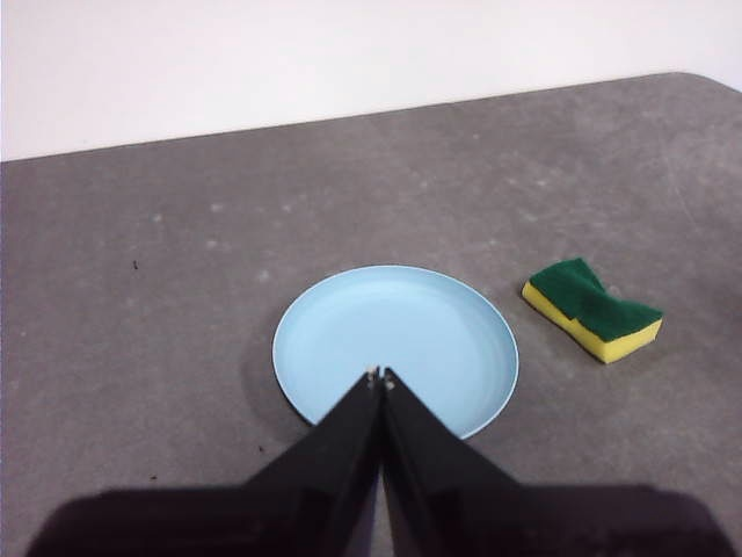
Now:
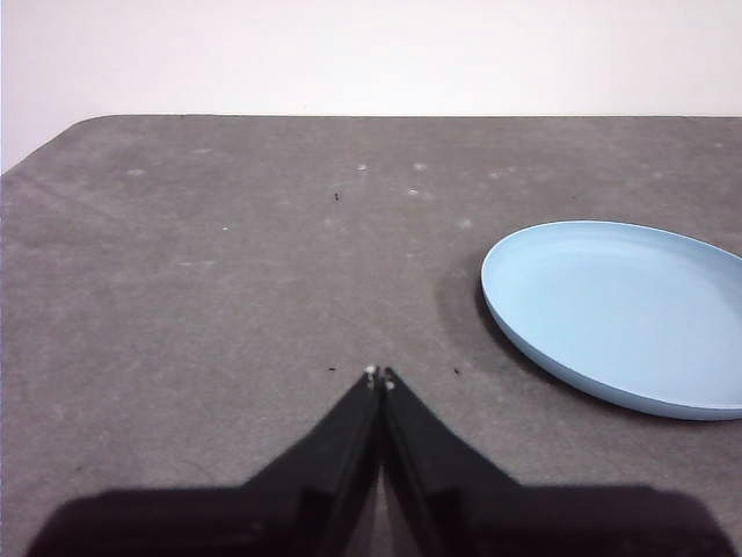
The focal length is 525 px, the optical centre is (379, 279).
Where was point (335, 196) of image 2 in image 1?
[134, 264]
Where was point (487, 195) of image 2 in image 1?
[281, 235]
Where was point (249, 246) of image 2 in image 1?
[54, 351]
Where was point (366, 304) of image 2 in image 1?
[178, 396]
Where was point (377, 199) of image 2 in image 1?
[177, 260]
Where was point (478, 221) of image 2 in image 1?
[274, 270]
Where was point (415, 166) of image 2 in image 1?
[212, 207]
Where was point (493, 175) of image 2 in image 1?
[286, 208]
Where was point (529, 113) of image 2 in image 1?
[317, 116]
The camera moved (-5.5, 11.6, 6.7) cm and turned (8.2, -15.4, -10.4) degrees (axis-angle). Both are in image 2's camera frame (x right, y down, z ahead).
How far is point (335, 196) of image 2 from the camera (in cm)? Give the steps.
In image 1: (134, 264)
Lens distortion: small
Corrected for the turn = (134, 264) rotated by (-8.2, 15.4, 10.4) degrees = (289, 309)
Shift in y = 309 − 196 = 113 px
Pixels from centre = 309 − 279 = 30 px
Depth = (focal length × move down − pixels from centre × move ahead) / shift = (525 × 11.6 − 30 × 6.7) / 113 = (6090 − 201) / 113 = 5889 / 113 = 52.1 cm
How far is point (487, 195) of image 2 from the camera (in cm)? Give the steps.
In image 1: (281, 235)
Lens distortion: small
Corrected for the turn = (281, 235) rotated by (-8.2, 15.4, 10.4) degrees = (425, 306)
Shift in y = 306 − 195 = 111 px
Pixels from centre = 306 − 279 = 27 px
Depth = (focal length × move down − pixels from centre × move ahead) / shift = (525 × 11.6 − 27 × 6.7) / 111 = (6090 − 180.9) / 111 = 5909.1 / 111 = 53.2 cm
